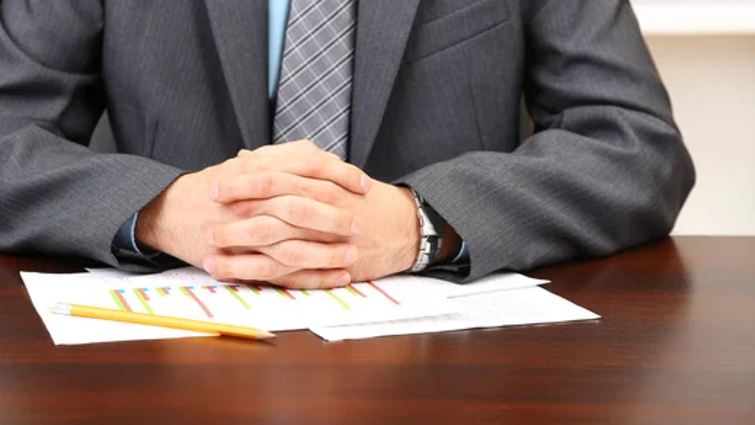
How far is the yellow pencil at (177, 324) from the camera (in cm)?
191.7
